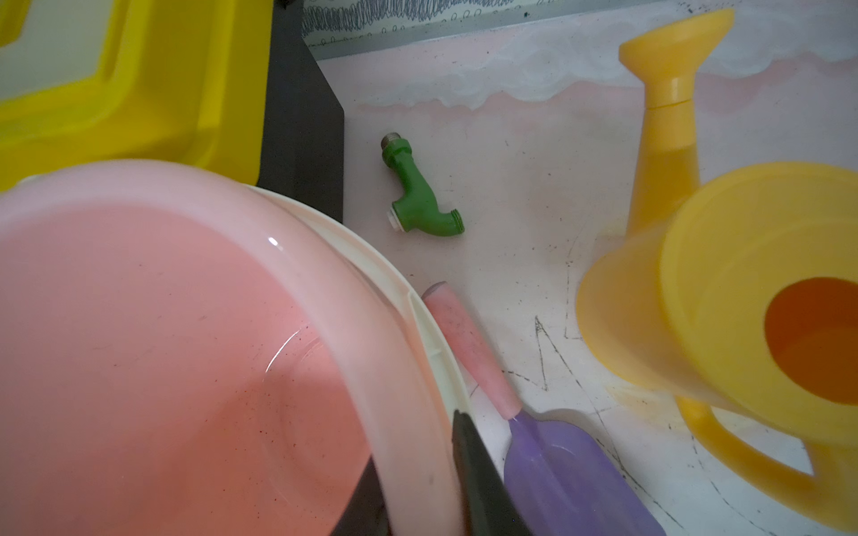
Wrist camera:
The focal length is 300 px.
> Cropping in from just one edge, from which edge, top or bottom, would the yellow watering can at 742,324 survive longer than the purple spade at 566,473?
bottom
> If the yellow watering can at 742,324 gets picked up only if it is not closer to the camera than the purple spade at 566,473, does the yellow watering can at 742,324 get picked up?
no
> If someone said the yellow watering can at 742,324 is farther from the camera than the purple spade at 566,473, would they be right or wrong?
wrong
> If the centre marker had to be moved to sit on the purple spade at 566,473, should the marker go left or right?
right
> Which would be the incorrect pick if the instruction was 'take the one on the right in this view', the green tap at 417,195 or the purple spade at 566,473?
the green tap
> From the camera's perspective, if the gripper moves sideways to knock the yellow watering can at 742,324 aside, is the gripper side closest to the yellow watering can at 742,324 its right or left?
right
